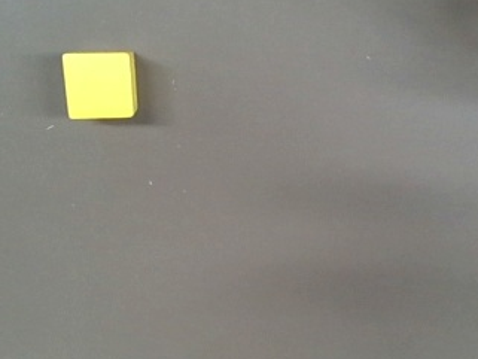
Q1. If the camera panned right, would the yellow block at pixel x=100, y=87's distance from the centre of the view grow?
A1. yes

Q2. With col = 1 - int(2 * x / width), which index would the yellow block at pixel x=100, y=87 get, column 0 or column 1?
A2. column 1

